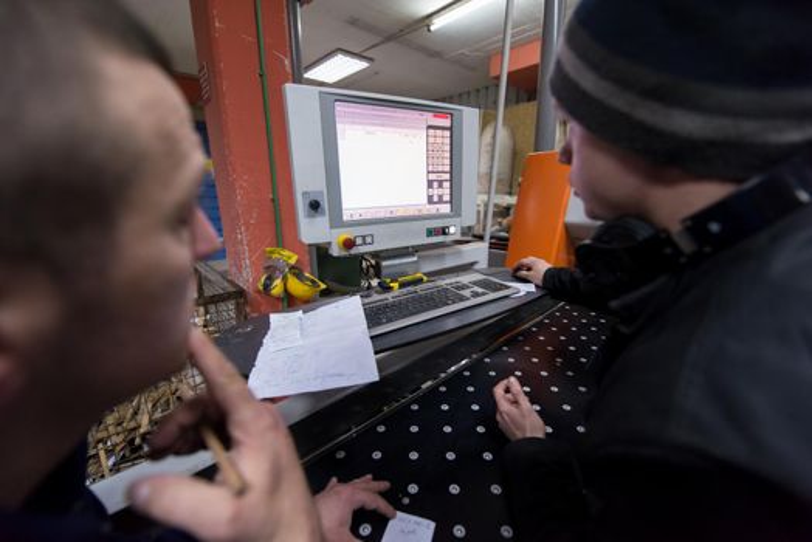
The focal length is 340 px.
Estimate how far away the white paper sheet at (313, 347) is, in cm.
60.7
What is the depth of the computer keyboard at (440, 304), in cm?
84.4
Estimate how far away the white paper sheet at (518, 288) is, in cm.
100.3
